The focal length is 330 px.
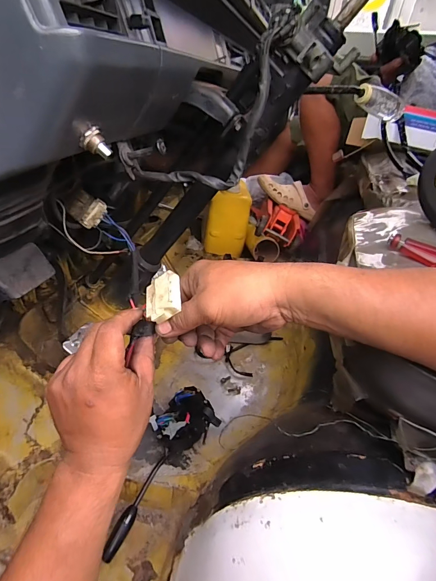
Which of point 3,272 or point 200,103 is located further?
point 200,103

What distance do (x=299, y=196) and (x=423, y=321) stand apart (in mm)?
983

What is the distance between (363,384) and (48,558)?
32.4 centimetres

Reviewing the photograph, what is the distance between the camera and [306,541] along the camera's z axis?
0.298 m

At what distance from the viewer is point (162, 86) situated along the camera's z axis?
32.7 centimetres

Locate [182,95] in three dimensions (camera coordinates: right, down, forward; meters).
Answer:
(-0.043, -0.236, 0.405)

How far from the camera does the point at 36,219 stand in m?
0.393

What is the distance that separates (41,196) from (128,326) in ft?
0.651

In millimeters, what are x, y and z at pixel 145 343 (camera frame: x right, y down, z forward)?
(-73, 54, 338)

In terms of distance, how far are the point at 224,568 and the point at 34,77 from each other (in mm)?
443

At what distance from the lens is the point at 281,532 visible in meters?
0.313

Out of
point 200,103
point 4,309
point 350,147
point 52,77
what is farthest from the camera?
point 350,147

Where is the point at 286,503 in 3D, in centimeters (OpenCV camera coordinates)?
(6.8, 21.2, 33.3)

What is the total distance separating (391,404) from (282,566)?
0.179 meters

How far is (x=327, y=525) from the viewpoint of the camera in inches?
11.86

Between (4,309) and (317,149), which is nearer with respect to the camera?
(4,309)

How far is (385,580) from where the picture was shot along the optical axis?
0.265 m

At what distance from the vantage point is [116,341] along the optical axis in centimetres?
28.9

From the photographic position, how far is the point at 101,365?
27.9cm

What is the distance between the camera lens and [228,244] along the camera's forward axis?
1178mm

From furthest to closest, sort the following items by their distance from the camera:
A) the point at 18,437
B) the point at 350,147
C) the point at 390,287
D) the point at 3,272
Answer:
the point at 350,147 > the point at 18,437 > the point at 3,272 > the point at 390,287

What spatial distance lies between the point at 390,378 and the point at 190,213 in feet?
1.251
